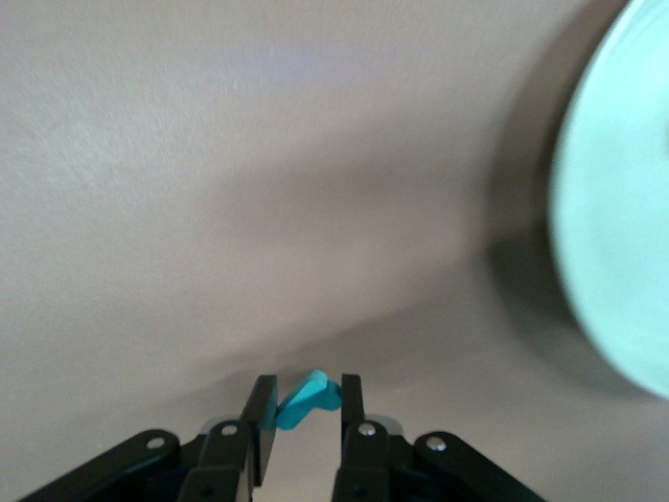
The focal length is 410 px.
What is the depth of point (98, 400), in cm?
17.8
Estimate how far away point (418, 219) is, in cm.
17.1
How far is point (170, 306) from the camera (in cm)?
17.1
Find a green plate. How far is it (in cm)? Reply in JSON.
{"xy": [616, 230], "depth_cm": 17.3}
